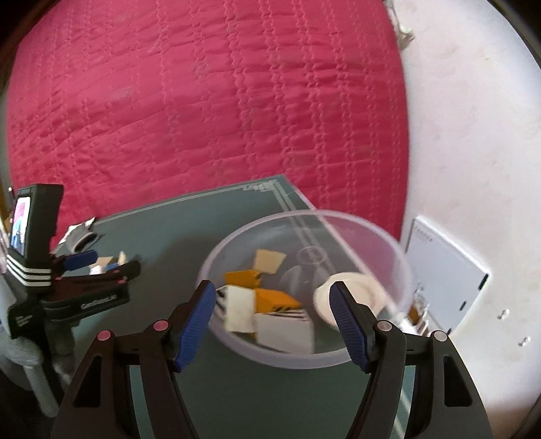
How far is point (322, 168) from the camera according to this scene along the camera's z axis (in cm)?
61.1

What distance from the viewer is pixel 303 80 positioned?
495 mm

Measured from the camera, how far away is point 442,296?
1.799ft

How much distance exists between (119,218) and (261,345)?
1.865ft

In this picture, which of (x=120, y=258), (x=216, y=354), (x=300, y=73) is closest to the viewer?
(x=216, y=354)

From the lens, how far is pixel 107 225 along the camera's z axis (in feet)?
1.547

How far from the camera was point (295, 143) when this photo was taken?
22.53 inches

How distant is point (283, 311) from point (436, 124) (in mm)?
750

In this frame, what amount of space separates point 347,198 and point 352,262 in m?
0.459

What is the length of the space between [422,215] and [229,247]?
2.507 feet

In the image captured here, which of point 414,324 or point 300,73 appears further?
point 414,324

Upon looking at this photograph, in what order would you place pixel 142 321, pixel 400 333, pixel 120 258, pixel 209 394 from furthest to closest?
pixel 120 258 → pixel 142 321 → pixel 209 394 → pixel 400 333

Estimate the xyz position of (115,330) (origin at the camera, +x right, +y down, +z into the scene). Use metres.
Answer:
(-0.191, 0.133, 0.176)

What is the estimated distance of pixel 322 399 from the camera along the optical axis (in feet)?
0.365

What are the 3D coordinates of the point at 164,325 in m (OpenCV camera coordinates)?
(-0.043, 0.043, 0.069)

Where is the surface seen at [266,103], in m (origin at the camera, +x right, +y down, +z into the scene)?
(-0.011, -0.318, 0.512)

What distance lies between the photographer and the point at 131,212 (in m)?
0.522

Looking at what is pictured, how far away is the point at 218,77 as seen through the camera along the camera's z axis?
458mm

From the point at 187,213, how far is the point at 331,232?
32.0cm

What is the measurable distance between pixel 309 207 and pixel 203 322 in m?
0.332

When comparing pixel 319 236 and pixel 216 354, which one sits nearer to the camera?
pixel 216 354

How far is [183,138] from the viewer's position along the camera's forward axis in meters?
0.514

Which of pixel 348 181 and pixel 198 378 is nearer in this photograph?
pixel 198 378
